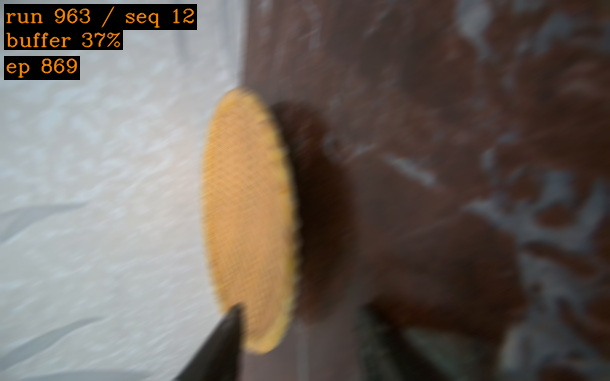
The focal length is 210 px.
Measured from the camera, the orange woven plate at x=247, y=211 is 6.4 in away.
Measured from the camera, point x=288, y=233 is 3.9 in away.
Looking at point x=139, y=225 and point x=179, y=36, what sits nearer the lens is point x=179, y=36.
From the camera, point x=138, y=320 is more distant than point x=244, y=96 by 5.0 in.
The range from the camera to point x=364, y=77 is 3.5 in.
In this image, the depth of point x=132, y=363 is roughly 10.6 in.
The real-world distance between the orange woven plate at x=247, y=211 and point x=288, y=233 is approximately 2.8 in.
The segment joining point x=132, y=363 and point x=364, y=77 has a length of 15.2 in.
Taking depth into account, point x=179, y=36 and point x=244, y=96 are 4.8 in apart.
